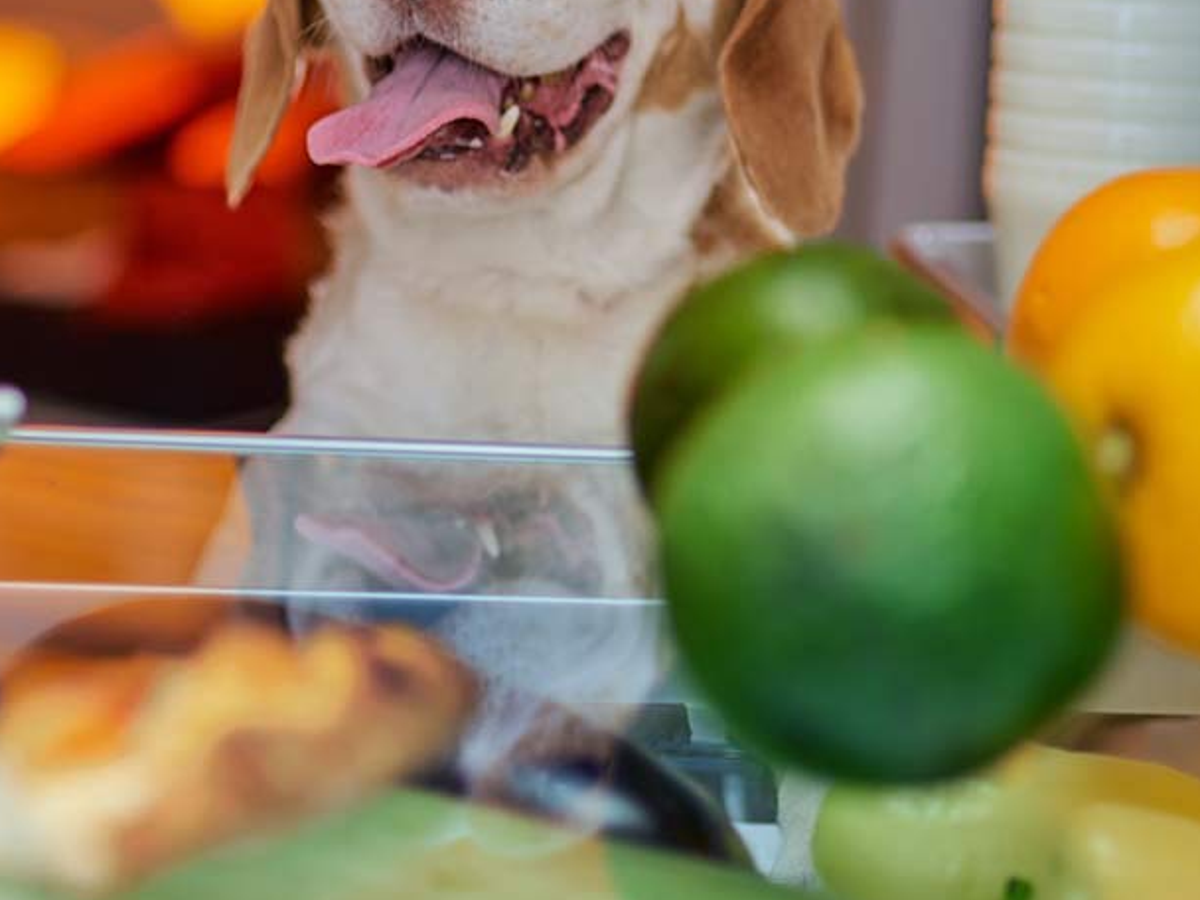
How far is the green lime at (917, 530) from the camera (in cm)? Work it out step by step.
Edge pixels: (653, 550), (1122, 550)
True size ~ 8.7 cm
Size in pixels = 1122 - 653 = 469 px
Focal length ~ 2540 px
Distance from the camera = focal length * true size / size in pixels = 2540 * 8.7 / 469 = 47.1 cm
